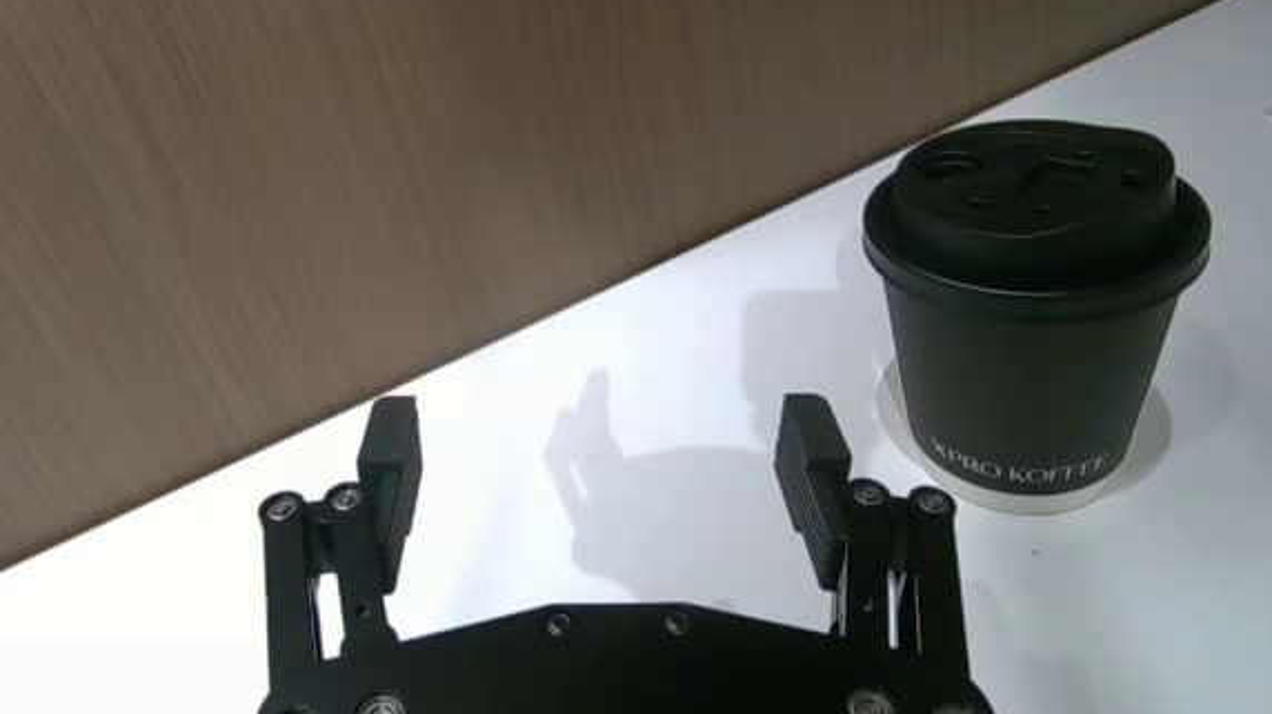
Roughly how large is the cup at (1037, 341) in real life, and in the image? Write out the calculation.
Actual size: about 11.6 cm
Endpoints: (1037, 121), (1037, 499)
Size in the image = 499 - 121 = 378 px
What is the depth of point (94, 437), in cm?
35.2
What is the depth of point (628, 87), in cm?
40.4
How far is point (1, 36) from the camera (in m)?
0.286
